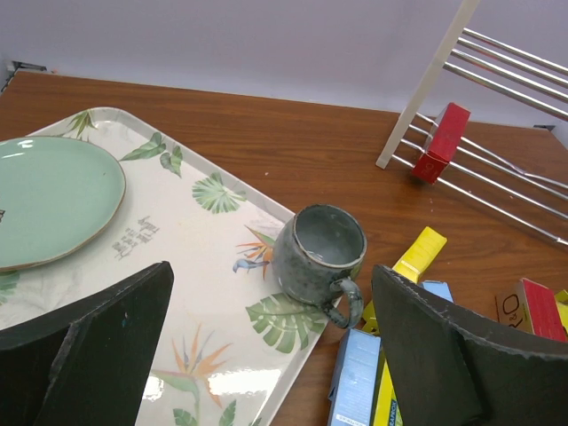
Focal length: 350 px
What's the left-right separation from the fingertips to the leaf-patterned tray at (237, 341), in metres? 0.044 m left
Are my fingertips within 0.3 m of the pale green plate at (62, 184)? nope
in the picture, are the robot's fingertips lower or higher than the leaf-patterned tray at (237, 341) higher
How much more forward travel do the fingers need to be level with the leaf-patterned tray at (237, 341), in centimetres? 5.8 cm
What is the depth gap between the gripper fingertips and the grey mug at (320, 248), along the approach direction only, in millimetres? 168 mm
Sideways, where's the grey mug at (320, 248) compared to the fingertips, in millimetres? 47 mm right
